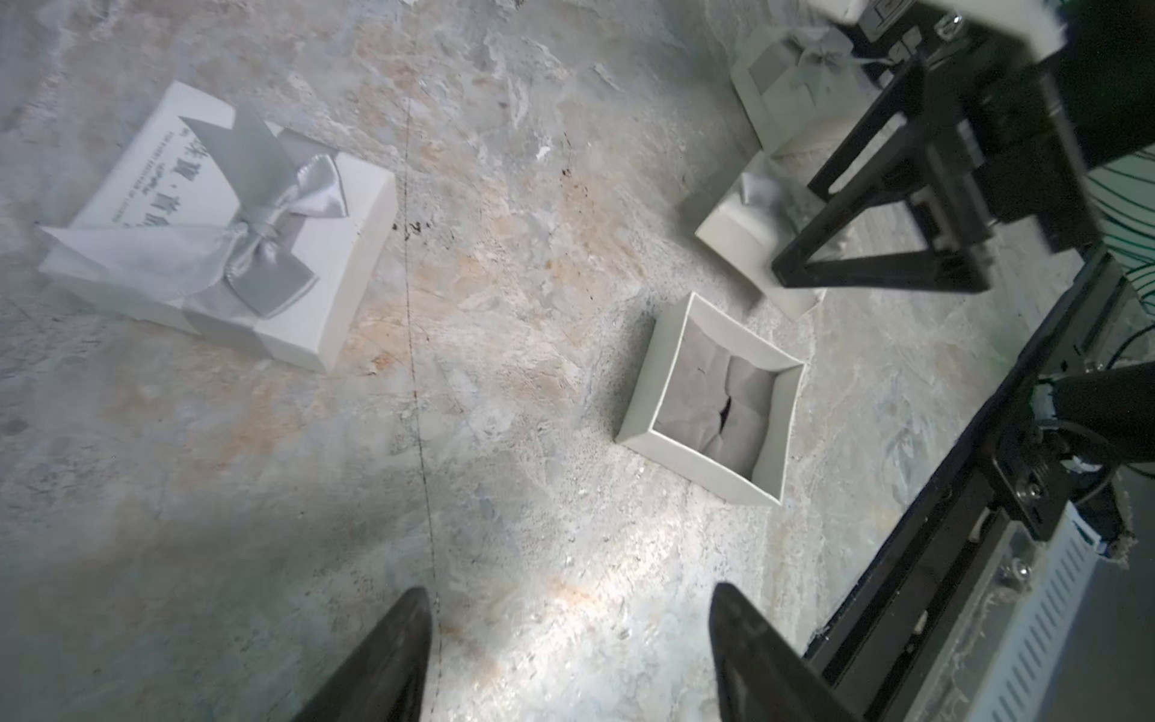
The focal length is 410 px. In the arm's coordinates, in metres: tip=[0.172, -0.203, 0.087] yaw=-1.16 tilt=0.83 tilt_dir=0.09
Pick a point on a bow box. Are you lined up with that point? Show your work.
Bow box: at (803, 88)
Spot straight below the gripper: (506, 557)
Gap right in the picture ≈ 0.171 m
Gap up in the picture ≈ 0.255 m
Picture right, in the arm's axes = (cos(yaw), sin(yaw)) = (cos(-1.16), sin(-1.16)) = (0.399, -0.917)
Picture up, in the arm's axes = (-sin(yaw), cos(yaw)) = (0.917, 0.399)
Move = gap right × picture right + gap up × picture up = 0.171 × (0.399, -0.917) + 0.255 × (0.917, 0.399) = (0.302, -0.055) m
Target = tip + move = (0.172, -0.203) + (0.302, -0.055) = (0.474, -0.258) m
Length of the move = √(0.302² + (-0.055)²) = 0.307 m
Lined up (within 0.02 m)? 0.307 ≥ 0.02, so no
